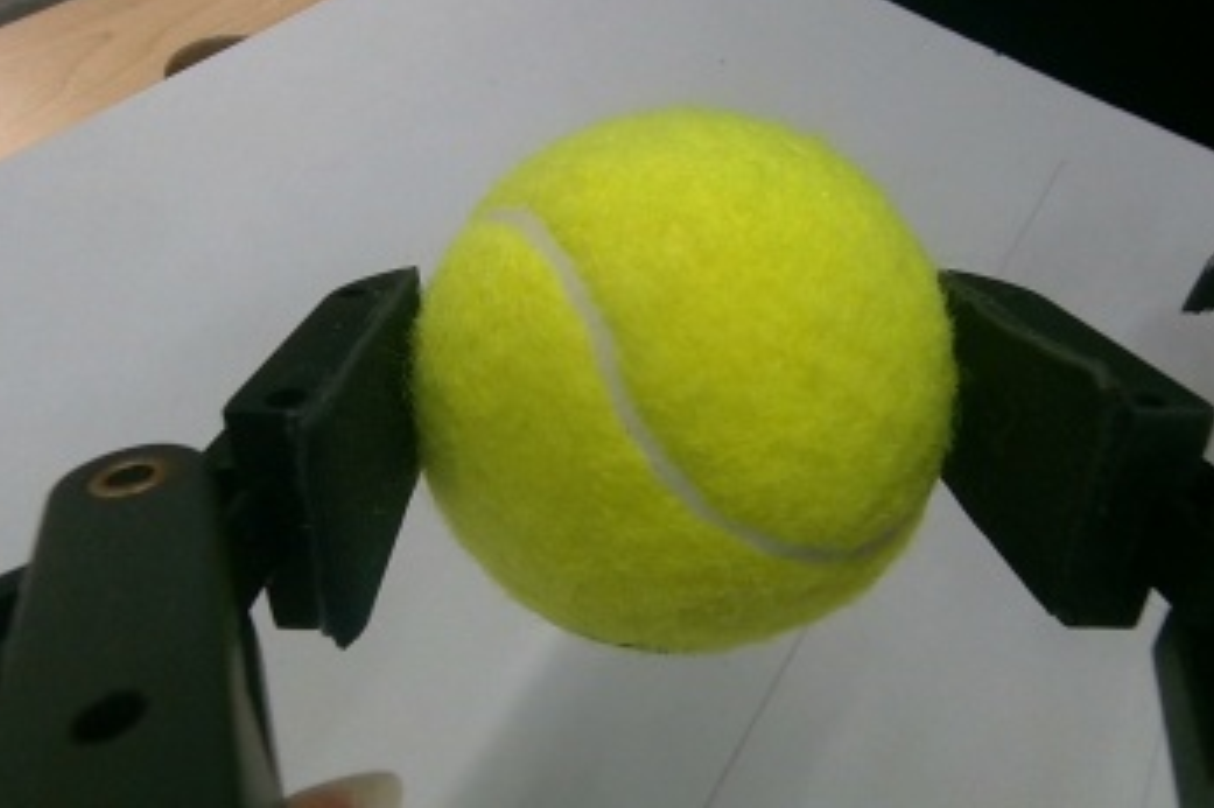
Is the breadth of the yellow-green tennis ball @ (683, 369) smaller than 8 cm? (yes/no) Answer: yes
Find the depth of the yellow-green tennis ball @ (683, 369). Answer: Relative to the camera, the yellow-green tennis ball @ (683, 369) sits at a depth of 79 mm.
